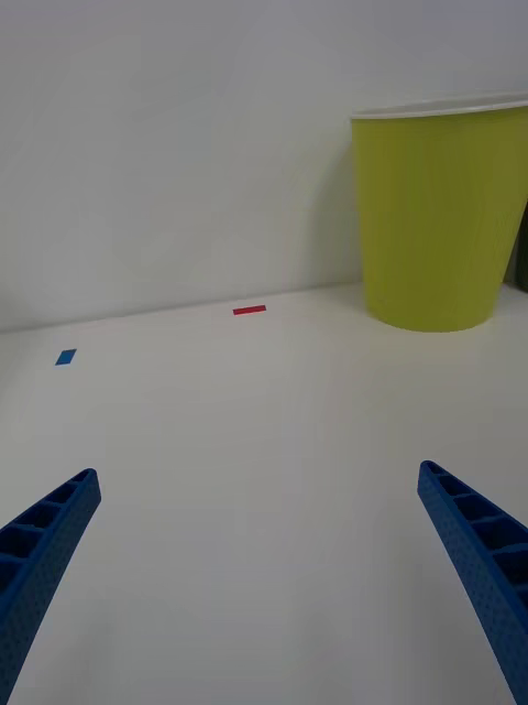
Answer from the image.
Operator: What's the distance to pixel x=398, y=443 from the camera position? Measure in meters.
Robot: Approximately 0.350m
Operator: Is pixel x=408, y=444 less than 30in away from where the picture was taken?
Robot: Yes
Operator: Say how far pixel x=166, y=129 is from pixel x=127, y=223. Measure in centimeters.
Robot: Approximately 12.7cm
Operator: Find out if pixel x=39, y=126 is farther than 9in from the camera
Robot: Yes
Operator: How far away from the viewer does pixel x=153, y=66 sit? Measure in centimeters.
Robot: Approximately 47.8cm
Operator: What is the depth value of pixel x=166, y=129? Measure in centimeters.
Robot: Approximately 51.3cm
